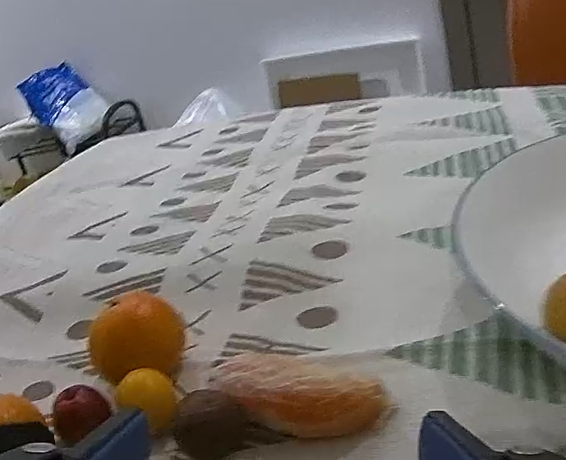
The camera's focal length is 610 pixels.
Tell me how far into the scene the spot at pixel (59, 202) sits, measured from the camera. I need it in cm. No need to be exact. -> 50 cm
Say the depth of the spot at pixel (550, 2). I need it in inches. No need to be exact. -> 24 in
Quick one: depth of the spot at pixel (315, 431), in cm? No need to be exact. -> 20 cm
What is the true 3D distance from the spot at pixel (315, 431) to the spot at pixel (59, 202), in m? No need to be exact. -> 0.37 m
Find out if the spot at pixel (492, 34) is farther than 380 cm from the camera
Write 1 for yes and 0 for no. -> 0
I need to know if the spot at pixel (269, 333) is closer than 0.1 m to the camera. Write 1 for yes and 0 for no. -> 0
